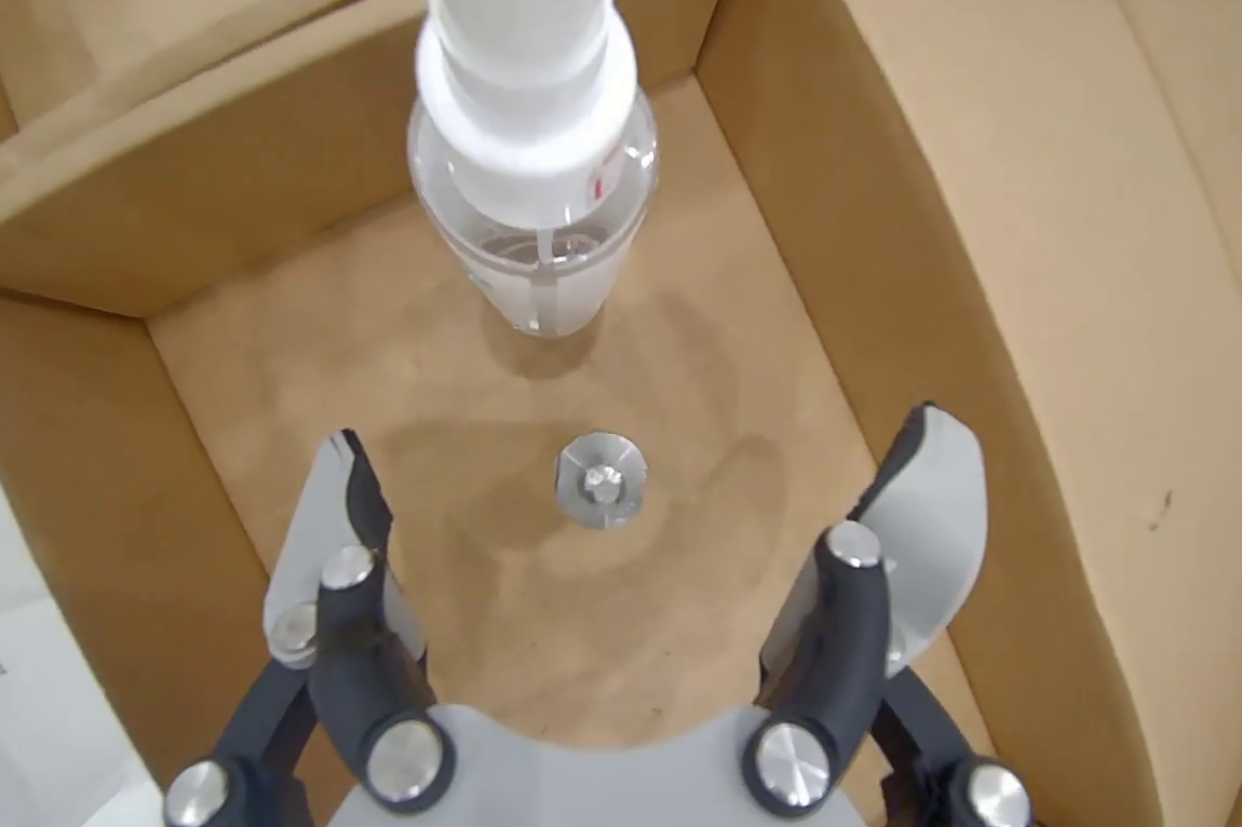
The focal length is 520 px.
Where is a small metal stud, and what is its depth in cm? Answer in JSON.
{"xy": [601, 497], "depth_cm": 17.7}
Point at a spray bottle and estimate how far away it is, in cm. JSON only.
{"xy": [534, 184], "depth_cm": 6.6}
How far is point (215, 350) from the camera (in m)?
0.165
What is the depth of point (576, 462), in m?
0.176
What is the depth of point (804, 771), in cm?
5.4
